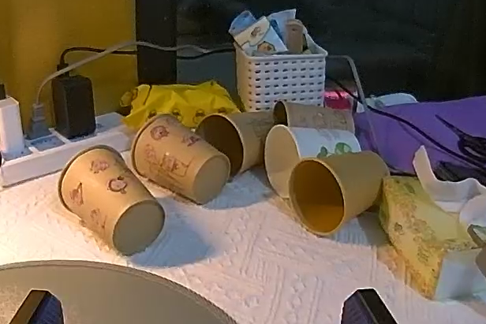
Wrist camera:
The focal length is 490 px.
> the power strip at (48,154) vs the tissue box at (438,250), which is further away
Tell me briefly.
The power strip, it's more distant.
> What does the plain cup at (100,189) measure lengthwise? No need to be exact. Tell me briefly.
10 cm end to end.
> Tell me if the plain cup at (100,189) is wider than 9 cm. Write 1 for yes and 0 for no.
0
